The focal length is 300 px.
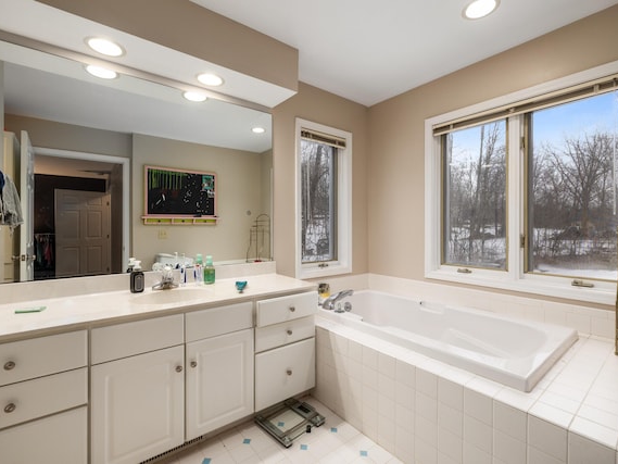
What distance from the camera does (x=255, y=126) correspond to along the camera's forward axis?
2.33m

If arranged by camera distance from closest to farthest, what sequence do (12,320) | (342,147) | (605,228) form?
1. (12,320)
2. (605,228)
3. (342,147)

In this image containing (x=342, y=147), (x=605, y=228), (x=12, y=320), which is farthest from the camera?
(x=342, y=147)

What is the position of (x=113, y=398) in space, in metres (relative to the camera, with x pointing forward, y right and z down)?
(1.31, -0.87, 0.74)

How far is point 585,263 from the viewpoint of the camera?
197 centimetres

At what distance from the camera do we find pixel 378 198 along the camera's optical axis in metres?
3.05

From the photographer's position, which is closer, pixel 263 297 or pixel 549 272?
pixel 263 297

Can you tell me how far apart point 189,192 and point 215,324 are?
0.95m

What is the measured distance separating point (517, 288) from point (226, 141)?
7.69ft

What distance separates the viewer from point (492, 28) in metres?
1.93

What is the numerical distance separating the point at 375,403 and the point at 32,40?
2.62m

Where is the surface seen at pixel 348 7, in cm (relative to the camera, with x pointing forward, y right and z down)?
(173, 22, -129)

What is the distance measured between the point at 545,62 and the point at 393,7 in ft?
3.63

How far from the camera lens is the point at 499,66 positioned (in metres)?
2.21

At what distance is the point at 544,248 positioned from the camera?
6.99 ft

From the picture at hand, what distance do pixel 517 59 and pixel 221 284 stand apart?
2569 millimetres

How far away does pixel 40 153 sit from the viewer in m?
1.55

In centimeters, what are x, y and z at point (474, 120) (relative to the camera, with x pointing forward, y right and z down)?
(237, 128, -87)

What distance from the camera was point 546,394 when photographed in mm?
1268

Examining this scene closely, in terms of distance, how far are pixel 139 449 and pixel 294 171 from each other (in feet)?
6.69

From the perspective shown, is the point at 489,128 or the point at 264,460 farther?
the point at 489,128

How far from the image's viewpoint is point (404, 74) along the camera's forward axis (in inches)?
98.4

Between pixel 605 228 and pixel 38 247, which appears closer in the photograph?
pixel 38 247
